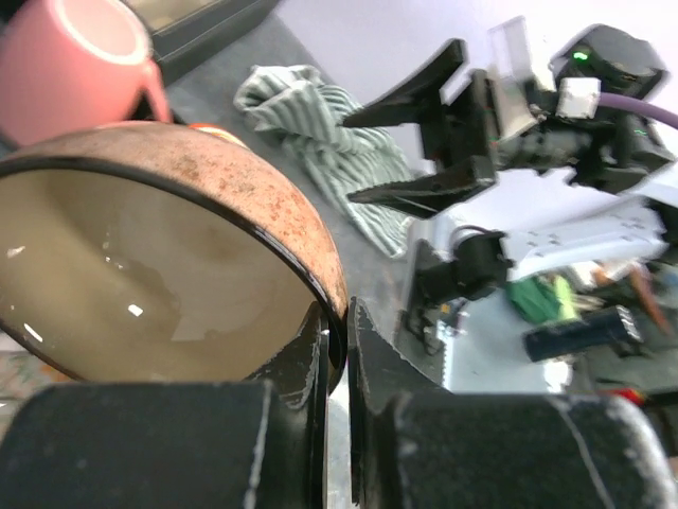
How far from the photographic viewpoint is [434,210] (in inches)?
14.53

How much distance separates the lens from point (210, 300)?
195mm

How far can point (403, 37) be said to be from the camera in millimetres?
710

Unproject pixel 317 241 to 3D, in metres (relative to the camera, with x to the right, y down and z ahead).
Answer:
(-0.008, -0.004, 0.124)

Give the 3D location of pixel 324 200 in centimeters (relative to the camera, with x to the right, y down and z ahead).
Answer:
(-2.8, -7.7, 58.4)

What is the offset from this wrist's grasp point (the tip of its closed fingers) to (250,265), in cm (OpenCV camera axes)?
(-4.1, -1.4, 4.0)

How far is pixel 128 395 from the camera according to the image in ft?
0.11

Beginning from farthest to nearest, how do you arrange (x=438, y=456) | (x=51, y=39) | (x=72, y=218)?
(x=51, y=39) → (x=72, y=218) → (x=438, y=456)

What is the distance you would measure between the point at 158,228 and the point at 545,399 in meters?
0.18

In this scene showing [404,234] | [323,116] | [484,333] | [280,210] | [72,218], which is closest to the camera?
[280,210]

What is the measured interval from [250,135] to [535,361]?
2.553 feet

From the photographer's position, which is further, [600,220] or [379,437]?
[600,220]

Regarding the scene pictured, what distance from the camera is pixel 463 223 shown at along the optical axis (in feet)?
3.08

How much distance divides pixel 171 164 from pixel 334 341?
2.30 inches

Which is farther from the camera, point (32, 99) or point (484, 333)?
point (484, 333)

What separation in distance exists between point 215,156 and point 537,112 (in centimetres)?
23.9

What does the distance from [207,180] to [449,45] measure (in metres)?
0.29

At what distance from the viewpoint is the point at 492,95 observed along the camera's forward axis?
318 millimetres

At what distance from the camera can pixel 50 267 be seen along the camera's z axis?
16.9 centimetres

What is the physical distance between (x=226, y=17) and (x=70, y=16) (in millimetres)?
236

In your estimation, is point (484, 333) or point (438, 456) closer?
point (438, 456)

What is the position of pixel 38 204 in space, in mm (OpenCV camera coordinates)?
(-112, -19, 150)

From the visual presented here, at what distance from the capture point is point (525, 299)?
0.97 metres

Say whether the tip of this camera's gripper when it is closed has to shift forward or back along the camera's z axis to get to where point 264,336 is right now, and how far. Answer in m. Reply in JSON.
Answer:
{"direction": "forward", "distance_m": 0.038}

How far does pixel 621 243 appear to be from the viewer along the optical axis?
0.54m

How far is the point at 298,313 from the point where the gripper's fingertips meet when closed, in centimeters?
3.1

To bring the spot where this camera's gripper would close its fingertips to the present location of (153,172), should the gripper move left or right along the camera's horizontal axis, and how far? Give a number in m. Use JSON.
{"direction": "left", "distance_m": 0.043}
